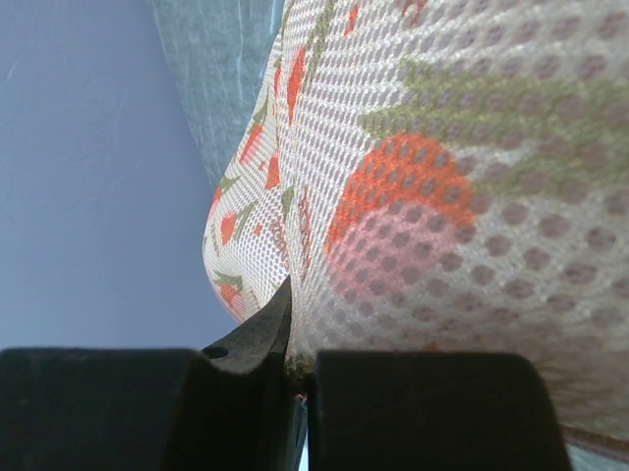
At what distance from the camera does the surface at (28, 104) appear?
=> 0.468 m
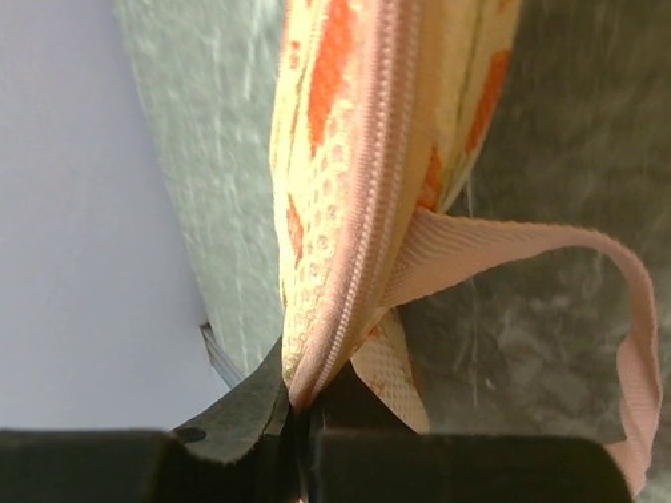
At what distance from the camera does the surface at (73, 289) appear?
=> 0.660 m
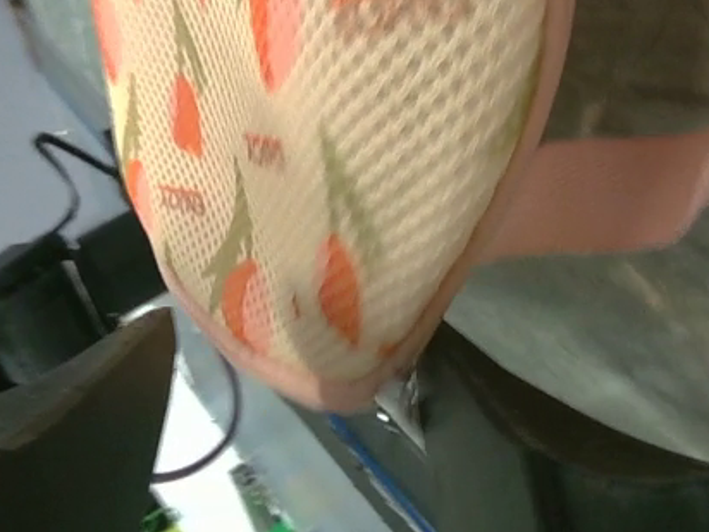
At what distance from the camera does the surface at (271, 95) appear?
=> 0.125 m
